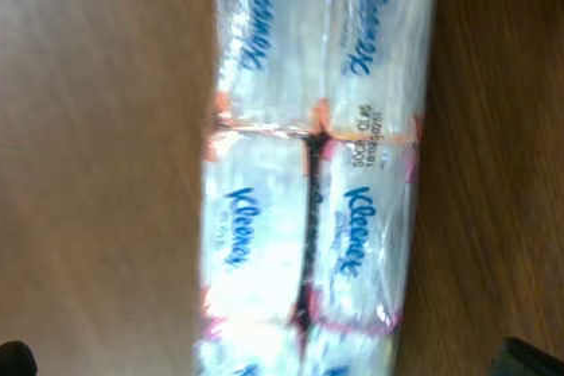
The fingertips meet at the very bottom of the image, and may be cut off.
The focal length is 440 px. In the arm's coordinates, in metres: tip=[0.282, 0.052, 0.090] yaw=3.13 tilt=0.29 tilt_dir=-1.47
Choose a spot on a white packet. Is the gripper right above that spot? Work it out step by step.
White packet: at (256, 165)
Where the gripper would land: (277, 308)
Error right in the image ≈ -0.006 m
Error up in the image ≈ 0.042 m
Image right, in the arm's axes = (cos(yaw), sin(yaw)) = (cos(3.13), sin(3.13)) = (-1.000, 0.012)
Image up, in the arm's axes = (-sin(yaw), cos(yaw)) = (-0.012, -1.000)
Move = error right × image right + error up × image up = -0.006 × (-1.000, 0.012) + 0.042 × (-0.012, -1.000) = (0.005, -0.042) m
Target = tip + move = (0.282, 0.052) + (0.005, -0.042) = (0.287, 0.010) m
Distance to move = √(0.005² + (-0.042)²) = 0.042 m
Lined up (within 0.02 m)? 0.042 ≥ 0.02, so no
